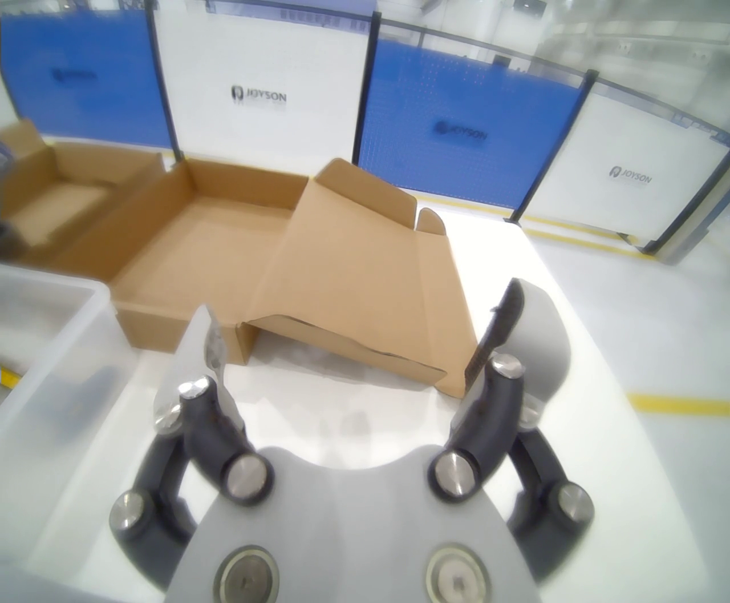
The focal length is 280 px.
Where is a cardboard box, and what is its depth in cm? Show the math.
Location: (331, 262)
Edge pixels: (88, 230), (461, 287)
Span in pixels = sqrt((461 - 88)**2 + (287 - 230)**2) = 377 px
True span ~ 48.8 cm
Distance = focal length * true span / span in pixels = 280 * 48.8 / 377 = 36.2 cm
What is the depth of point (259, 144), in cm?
223.6
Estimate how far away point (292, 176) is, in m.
0.462
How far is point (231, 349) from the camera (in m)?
0.265
